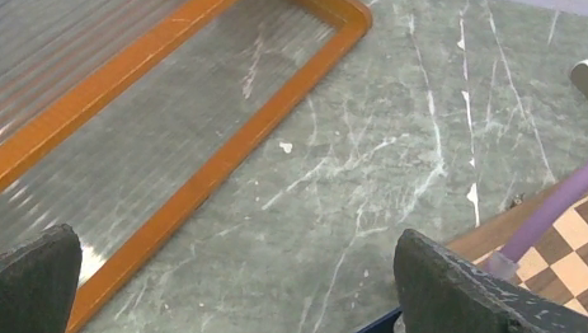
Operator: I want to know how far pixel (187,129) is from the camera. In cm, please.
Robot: 50.0 cm
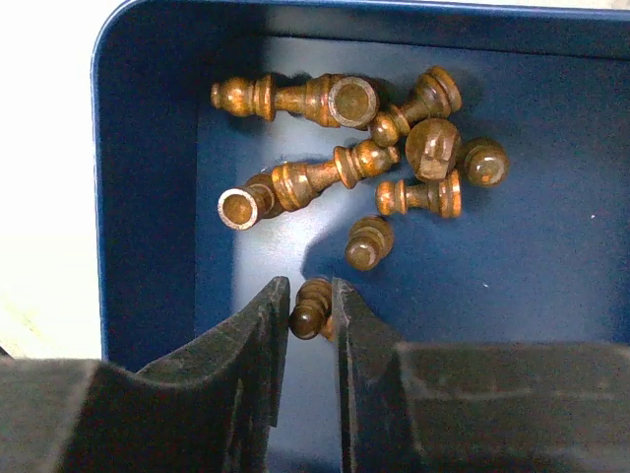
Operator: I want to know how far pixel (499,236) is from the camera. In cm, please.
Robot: 14.5 cm
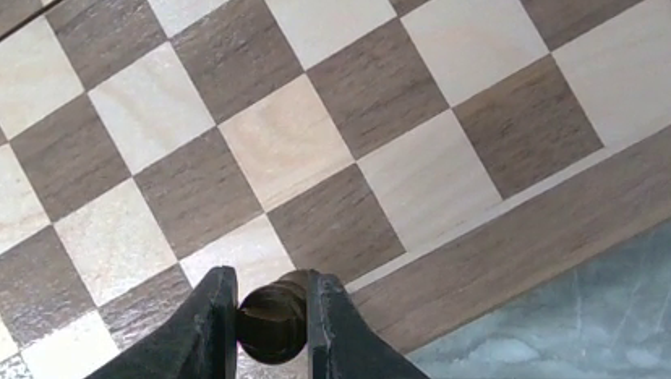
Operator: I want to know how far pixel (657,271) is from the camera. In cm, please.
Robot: 21.8 cm
